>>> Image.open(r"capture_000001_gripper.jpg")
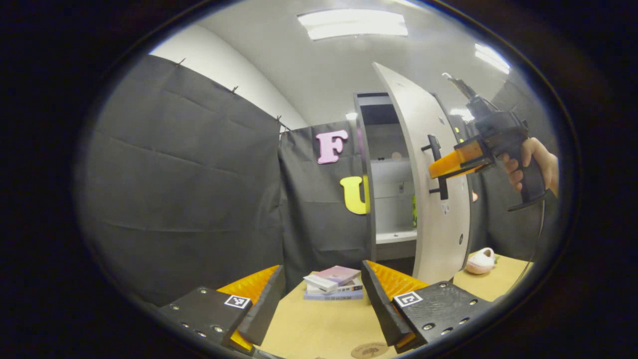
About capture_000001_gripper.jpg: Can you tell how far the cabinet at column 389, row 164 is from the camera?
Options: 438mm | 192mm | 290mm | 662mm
662mm
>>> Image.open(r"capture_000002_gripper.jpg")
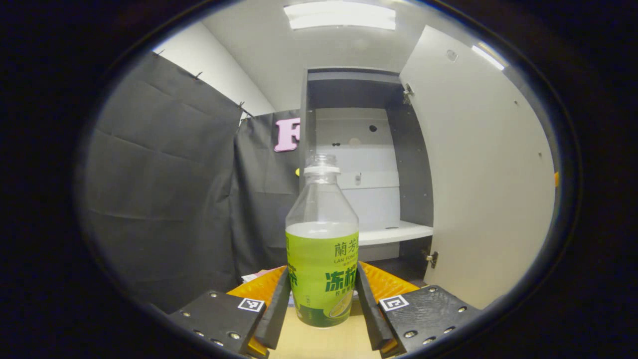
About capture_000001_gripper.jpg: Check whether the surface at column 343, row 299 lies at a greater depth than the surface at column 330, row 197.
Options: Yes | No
No
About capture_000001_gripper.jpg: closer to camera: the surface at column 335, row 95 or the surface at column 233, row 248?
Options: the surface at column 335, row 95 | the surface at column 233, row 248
the surface at column 233, row 248
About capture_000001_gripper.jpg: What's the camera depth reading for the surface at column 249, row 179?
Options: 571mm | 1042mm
1042mm
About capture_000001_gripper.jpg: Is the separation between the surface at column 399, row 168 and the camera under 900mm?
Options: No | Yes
Yes
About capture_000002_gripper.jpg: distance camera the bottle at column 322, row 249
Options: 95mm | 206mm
95mm
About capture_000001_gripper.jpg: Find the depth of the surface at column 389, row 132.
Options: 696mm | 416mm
696mm
